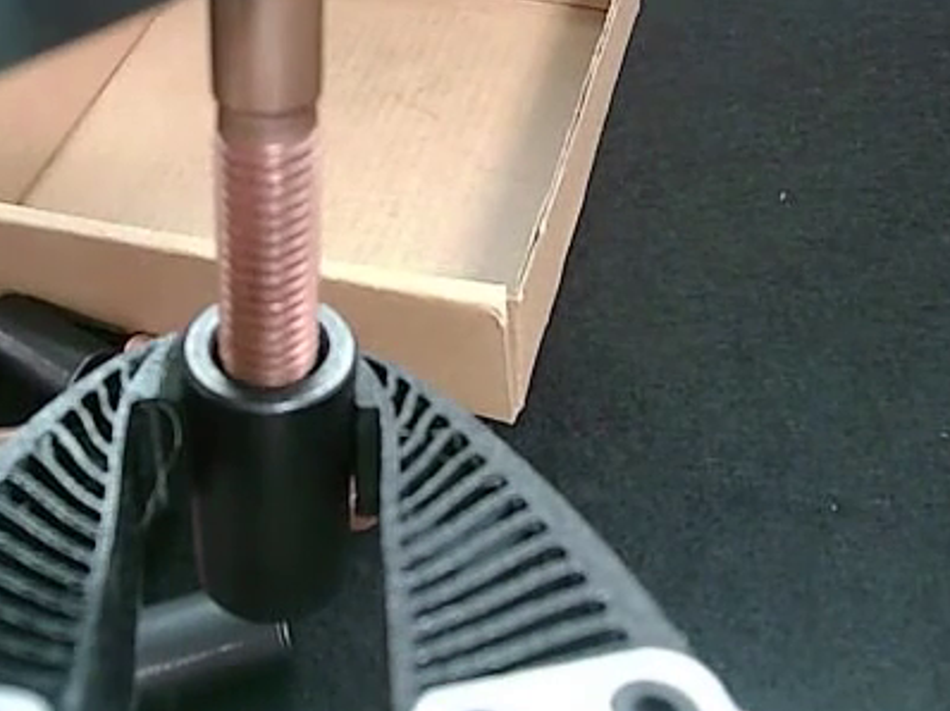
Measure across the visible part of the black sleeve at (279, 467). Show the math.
Actual size ≈ 1.8 cm
Edges: (189, 467), (354, 467)
Size in the image = 354 - 189 = 165 px
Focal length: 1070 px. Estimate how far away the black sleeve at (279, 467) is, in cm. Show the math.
Distance from the camera = focal length × actual size / size in the image = 1070 × 1.8 / 165 = 11.7 cm
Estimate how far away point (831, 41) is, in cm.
31.1
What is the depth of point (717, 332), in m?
0.249
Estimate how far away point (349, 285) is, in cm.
21.2
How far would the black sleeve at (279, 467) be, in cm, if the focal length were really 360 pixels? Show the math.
Distance from the camera = focal length × actual size / size in the image = 360 × 1.8 / 165 = 3.9 cm
